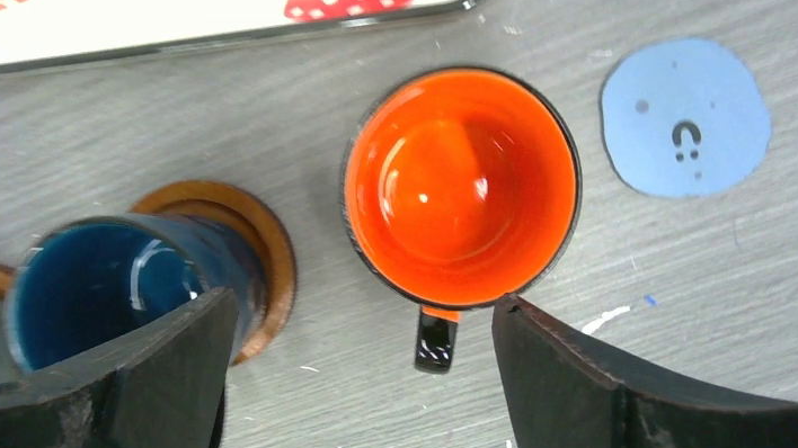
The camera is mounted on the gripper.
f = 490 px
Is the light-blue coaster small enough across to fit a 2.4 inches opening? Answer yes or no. No
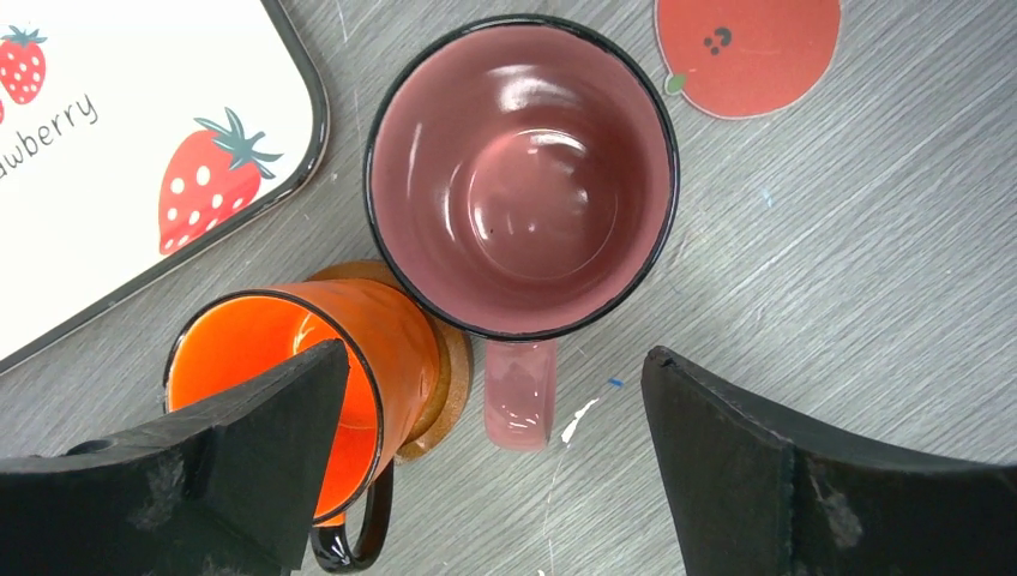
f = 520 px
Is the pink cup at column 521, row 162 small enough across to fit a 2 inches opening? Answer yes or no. No
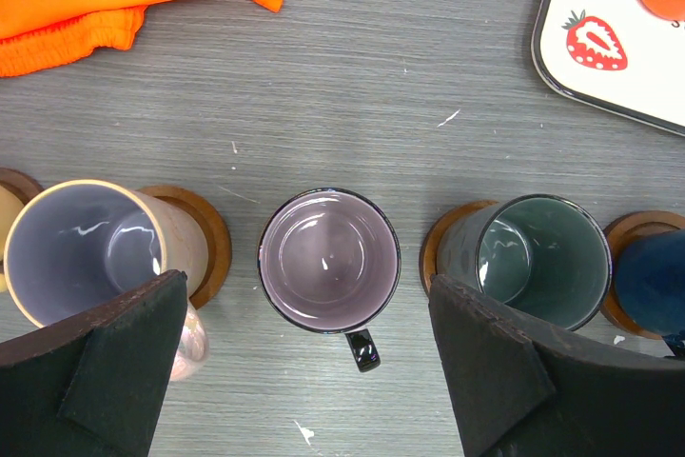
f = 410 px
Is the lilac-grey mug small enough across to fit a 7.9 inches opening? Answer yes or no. Yes
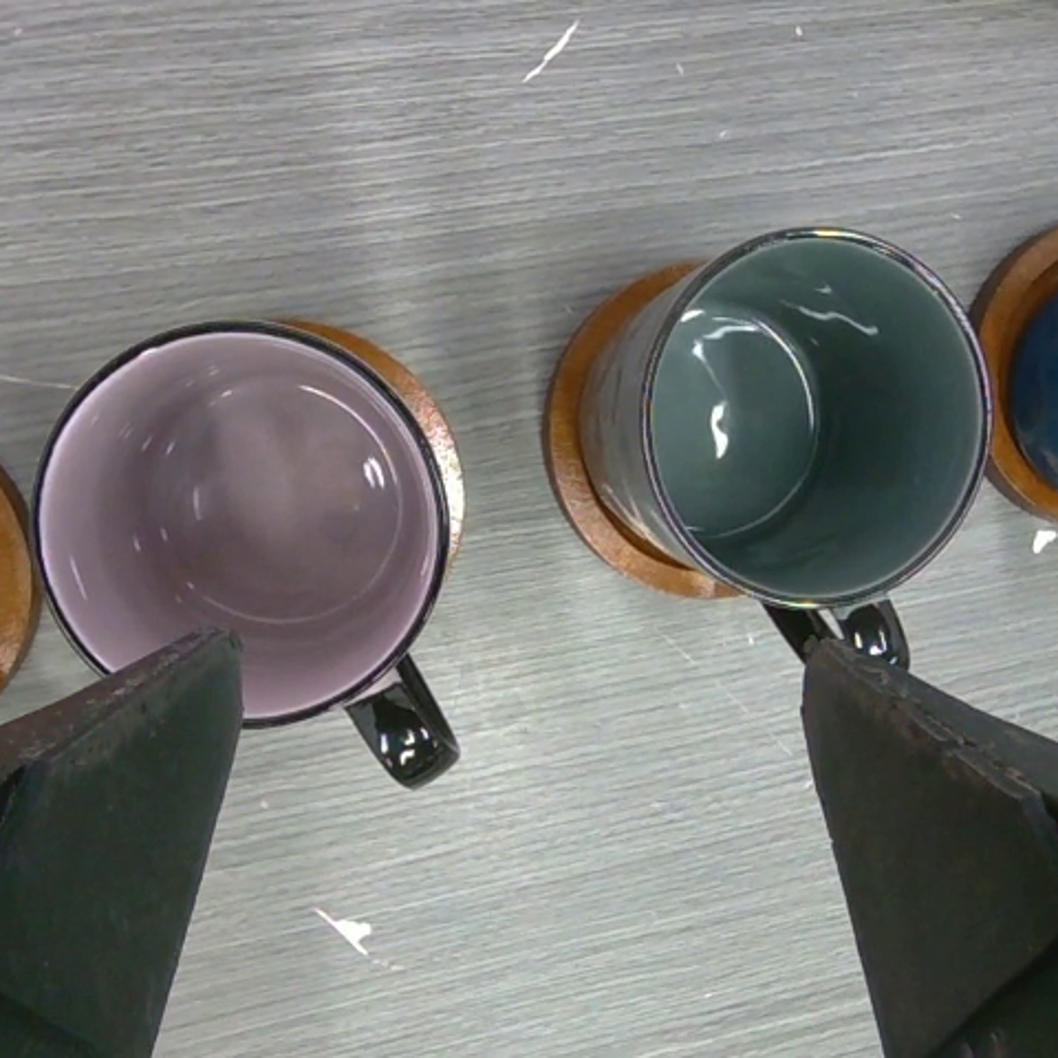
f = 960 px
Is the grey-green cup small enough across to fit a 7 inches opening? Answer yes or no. Yes
